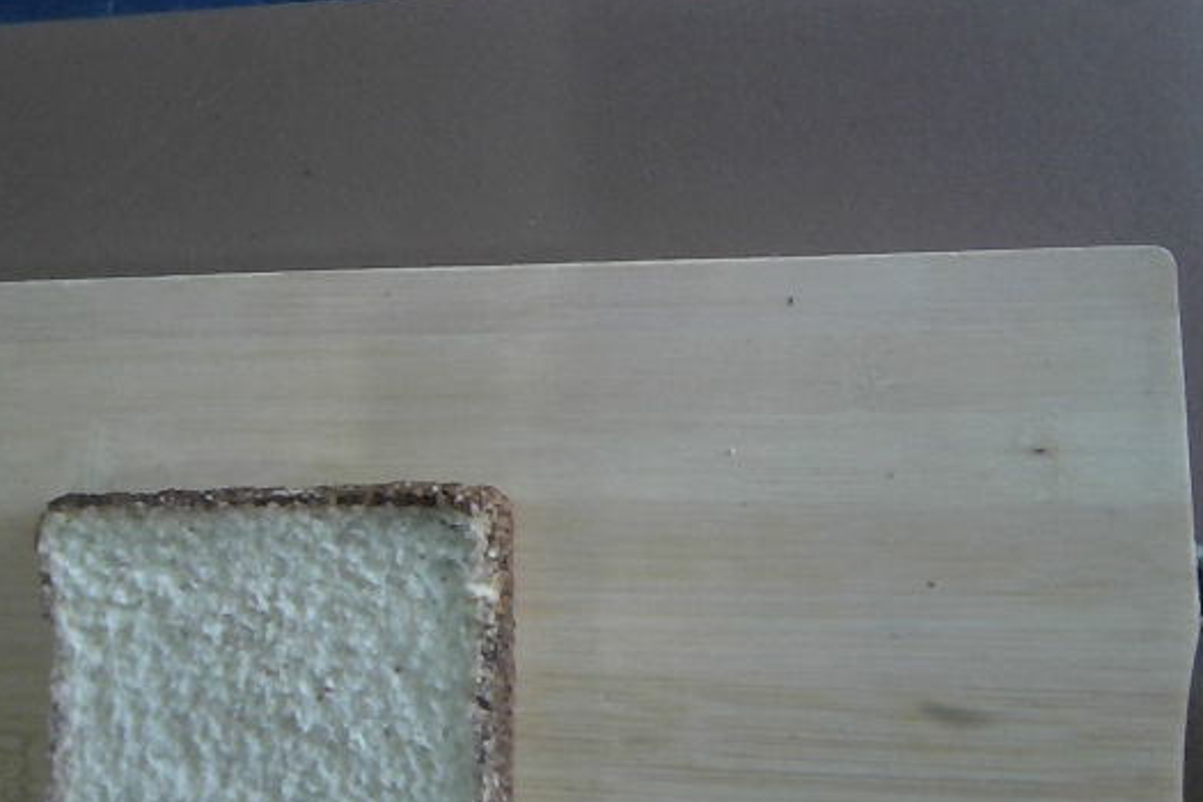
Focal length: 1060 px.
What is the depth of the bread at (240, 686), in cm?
25.4
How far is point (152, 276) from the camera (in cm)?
27.9
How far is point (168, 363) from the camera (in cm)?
26.4
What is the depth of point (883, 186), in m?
0.254
